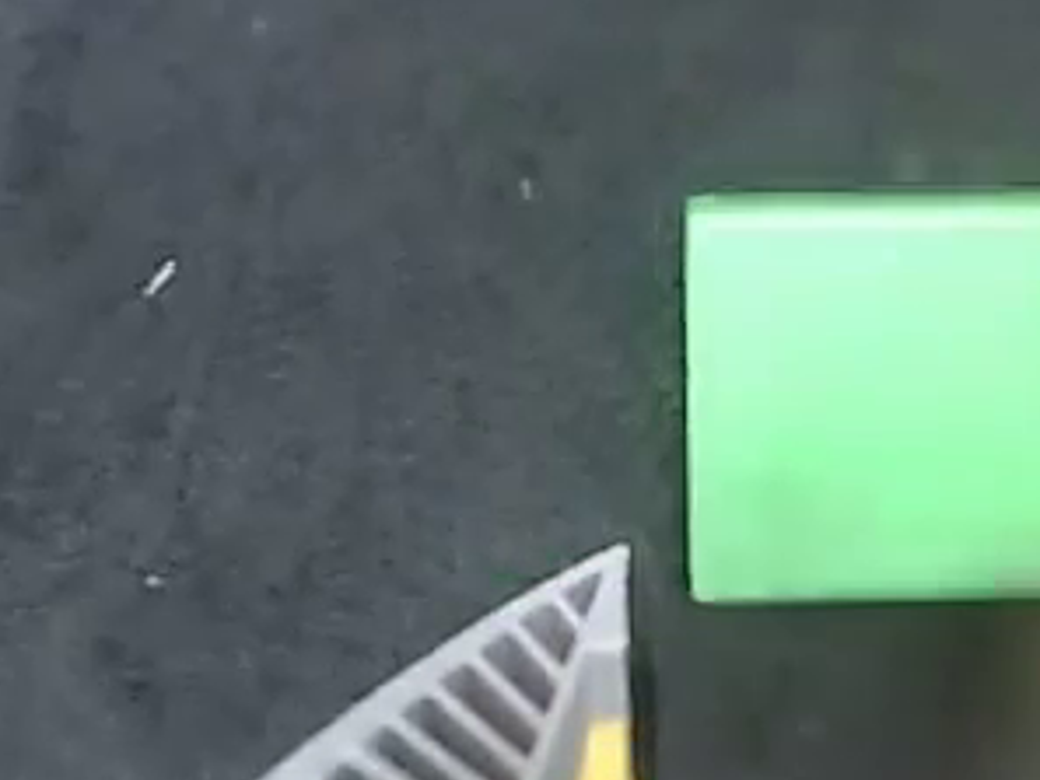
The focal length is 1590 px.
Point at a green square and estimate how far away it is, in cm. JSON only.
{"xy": [887, 396], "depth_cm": 13.3}
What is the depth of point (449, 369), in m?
0.143
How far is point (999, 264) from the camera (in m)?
0.131
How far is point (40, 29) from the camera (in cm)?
13.3
